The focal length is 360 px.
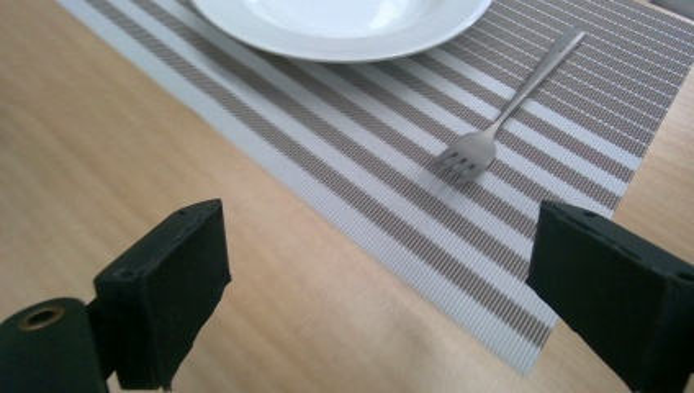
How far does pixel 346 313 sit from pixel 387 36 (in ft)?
0.52

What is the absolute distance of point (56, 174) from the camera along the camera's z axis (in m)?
0.20

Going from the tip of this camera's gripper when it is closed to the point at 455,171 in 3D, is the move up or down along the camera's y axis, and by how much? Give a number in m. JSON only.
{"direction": "up", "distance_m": 0.021}

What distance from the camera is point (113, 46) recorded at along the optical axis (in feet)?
0.81

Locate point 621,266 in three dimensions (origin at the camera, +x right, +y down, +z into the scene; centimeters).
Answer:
(5.4, 1.4, 6.9)

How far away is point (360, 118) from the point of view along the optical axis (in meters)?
0.22

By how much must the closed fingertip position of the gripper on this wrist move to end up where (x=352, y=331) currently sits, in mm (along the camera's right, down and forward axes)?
(-6, 56, 51)

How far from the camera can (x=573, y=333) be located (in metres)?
0.16

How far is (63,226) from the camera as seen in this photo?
0.18 m

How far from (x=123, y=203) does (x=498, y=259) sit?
0.20m

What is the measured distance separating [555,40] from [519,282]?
0.619 feet

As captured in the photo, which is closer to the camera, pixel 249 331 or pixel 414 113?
pixel 249 331

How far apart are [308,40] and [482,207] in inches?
5.41

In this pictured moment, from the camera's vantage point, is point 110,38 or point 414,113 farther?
point 110,38

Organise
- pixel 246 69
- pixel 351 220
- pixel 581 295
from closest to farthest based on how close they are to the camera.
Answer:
pixel 581 295
pixel 351 220
pixel 246 69

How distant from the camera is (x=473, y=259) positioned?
7.03 inches

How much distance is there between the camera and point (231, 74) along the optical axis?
0.23 m

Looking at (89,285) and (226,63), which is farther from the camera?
(226,63)

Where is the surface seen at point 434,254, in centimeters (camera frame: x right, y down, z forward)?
(4.4, 3.0, 17.9)

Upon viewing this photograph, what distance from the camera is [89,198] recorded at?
7.54 inches

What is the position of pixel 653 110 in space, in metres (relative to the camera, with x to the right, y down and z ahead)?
(0.198, -0.055, 0.227)

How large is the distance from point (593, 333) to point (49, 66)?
12.66 inches

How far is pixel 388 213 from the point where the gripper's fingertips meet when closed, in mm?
78

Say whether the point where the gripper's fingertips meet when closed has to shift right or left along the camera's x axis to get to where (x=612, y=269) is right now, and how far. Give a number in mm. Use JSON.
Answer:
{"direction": "right", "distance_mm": 45}

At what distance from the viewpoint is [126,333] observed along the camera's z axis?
0.06 meters

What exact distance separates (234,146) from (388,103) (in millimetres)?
98

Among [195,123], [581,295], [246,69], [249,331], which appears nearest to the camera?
[581,295]
